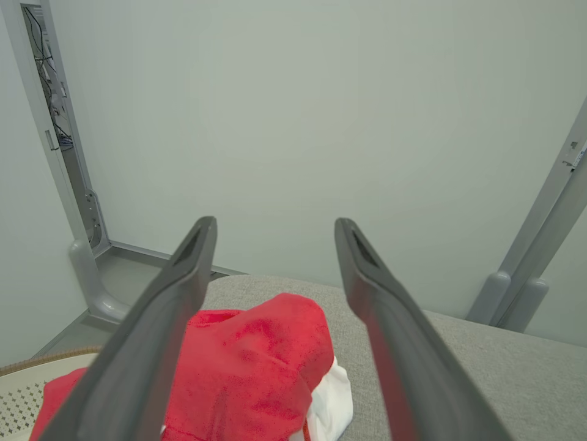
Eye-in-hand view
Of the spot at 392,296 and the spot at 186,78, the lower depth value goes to the spot at 392,296.
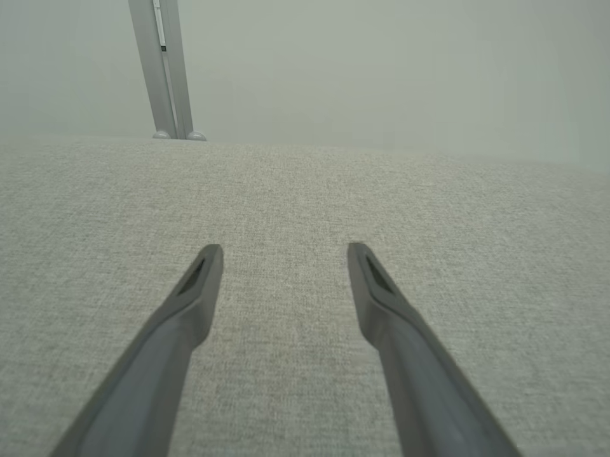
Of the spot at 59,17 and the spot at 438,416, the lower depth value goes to the spot at 438,416.
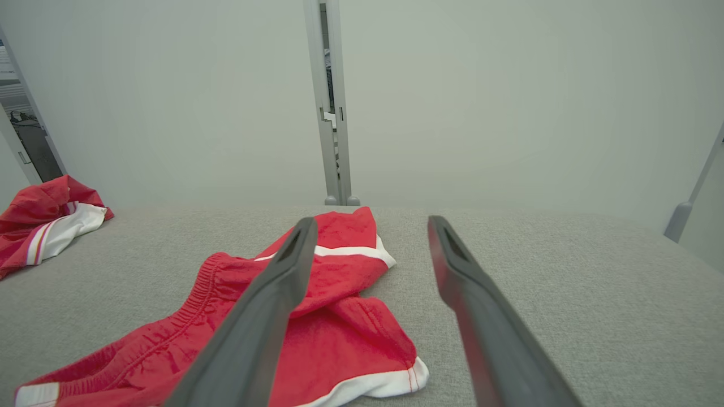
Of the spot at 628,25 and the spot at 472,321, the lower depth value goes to the spot at 472,321.
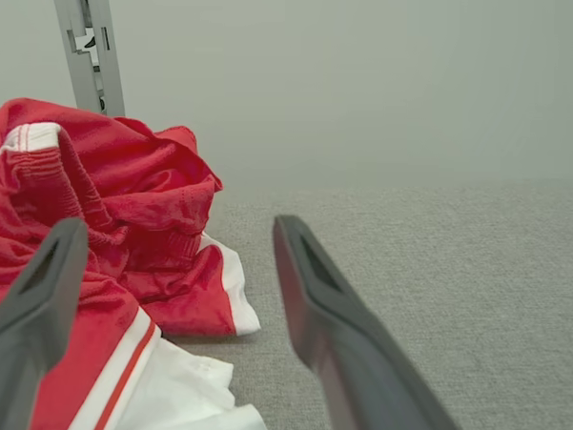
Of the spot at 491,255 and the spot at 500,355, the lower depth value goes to the spot at 500,355.
